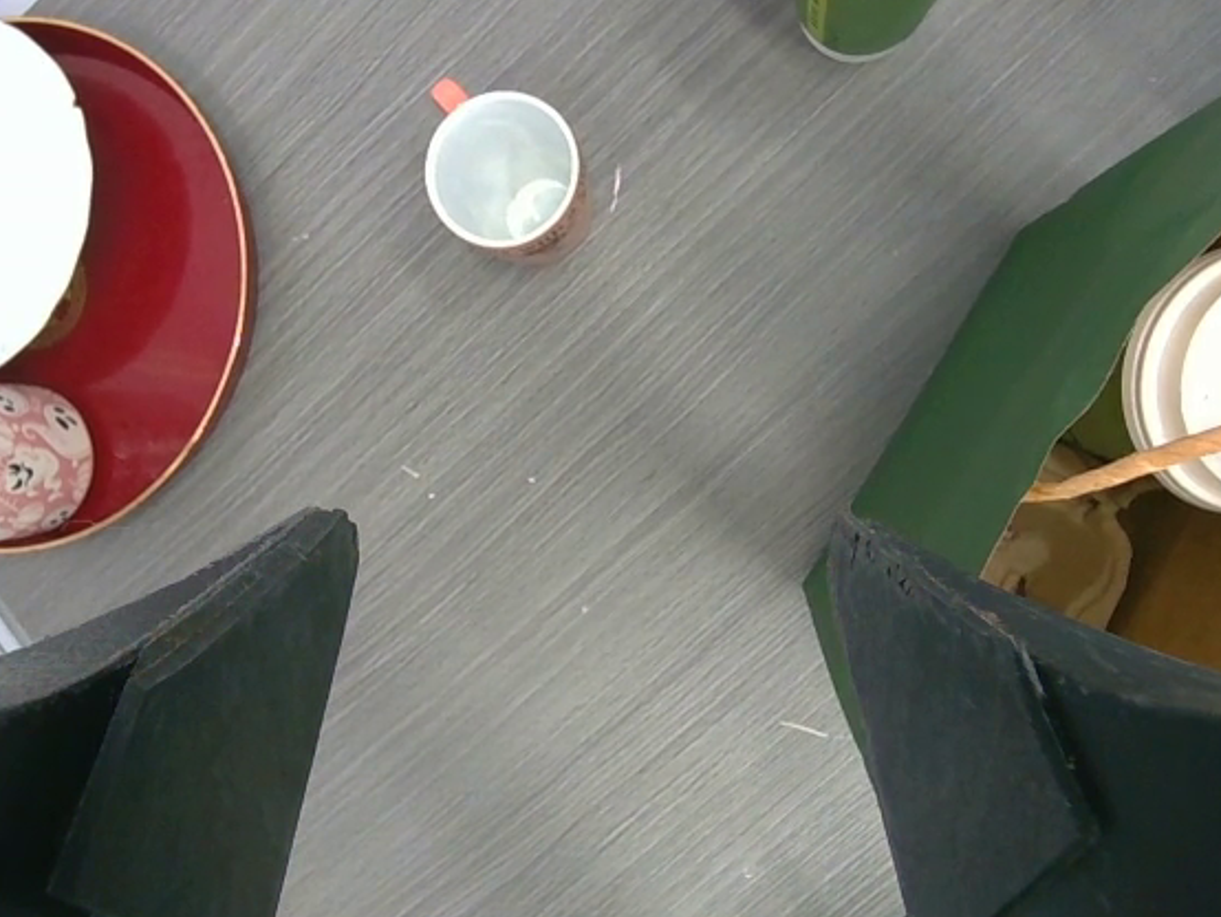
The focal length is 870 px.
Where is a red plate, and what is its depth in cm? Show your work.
Pixel: (144, 340)
Edge pixels: (106, 525), (141, 55)
Apparent span = √((141 − 106)² + (525 − 55)²) = 471 px
Real span ≈ 26.1 cm
Depth = focal length × real span ÷ apparent span = 870 × 26.1 ÷ 471 = 48.2 cm
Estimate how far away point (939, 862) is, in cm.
10.2
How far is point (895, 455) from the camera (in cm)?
39.0
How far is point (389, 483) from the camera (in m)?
0.471
